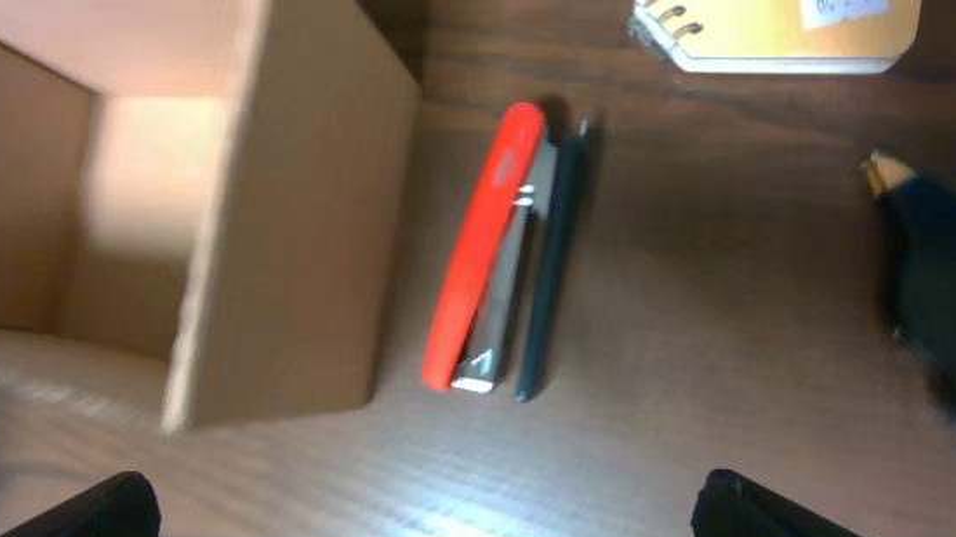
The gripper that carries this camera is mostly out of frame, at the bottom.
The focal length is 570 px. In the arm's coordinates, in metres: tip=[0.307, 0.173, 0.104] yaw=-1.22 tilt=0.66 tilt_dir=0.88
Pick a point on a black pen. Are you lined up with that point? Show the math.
Black pen: at (574, 148)
Spot straight below the gripper: (537, 447)
Error right in the image ~ 0.018 m
Error up in the image ~ 0.104 m
Image right, in the arm's axes = (cos(yaw), sin(yaw)) = (cos(-1.22), sin(-1.22)) = (0.344, -0.939)
Image up, in the arm's axes = (-sin(yaw), cos(yaw)) = (0.939, 0.344)
Move = error right * image right + error up * image up = 0.018 * (0.344, -0.939) + 0.104 * (0.939, 0.344) = (0.104, 0.019) m
Target = tip + move = (0.307, 0.173) + (0.104, 0.019) = (0.411, 0.192) m
Length of the move = sqrt(0.104**2 + 0.019**2) = 0.106 m
Lined up (within 0.02 m)? 0.106 >= 0.02, so no
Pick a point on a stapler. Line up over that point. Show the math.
Stapler: at (478, 303)
Spot straight below the gripper: (537, 447)
Error right in the image ~ -0.015 m
Error up in the image ~ 0.050 m
Image right, in the arm's axes = (cos(yaw), sin(yaw)) = (cos(-1.22), sin(-1.22)) = (0.344, -0.939)
Image up, in the arm's axes = (-sin(yaw), cos(yaw)) = (0.939, 0.344)
Move = error right * image right + error up * image up = -0.015 * (0.344, -0.939) + 0.050 * (0.939, 0.344) = (0.042, 0.031) m
Target = tip + move = (0.307, 0.173) + (0.042, 0.031) = (0.349, 0.204) m
Length of the move = sqrt(0.042**2 + 0.031**2) = 0.052 m
Lined up before the move (within 0.02 m)? 0.052 >= 0.02, so no
